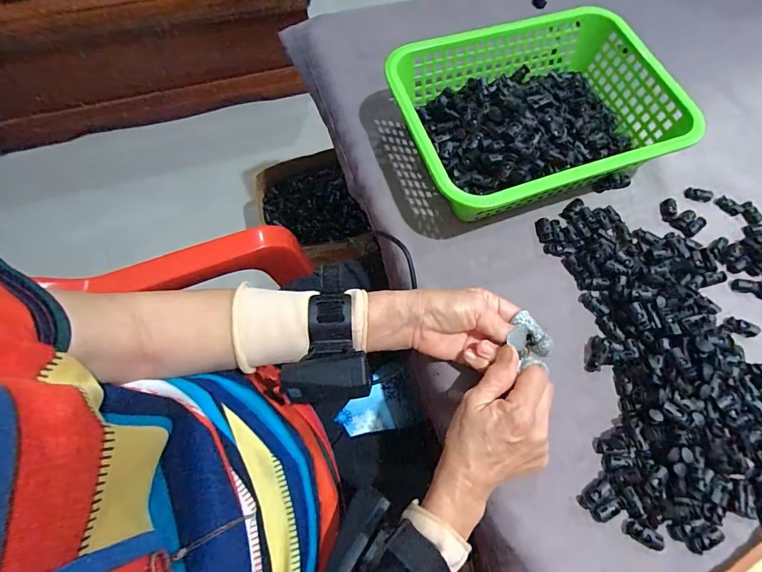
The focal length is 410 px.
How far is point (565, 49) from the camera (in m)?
0.422
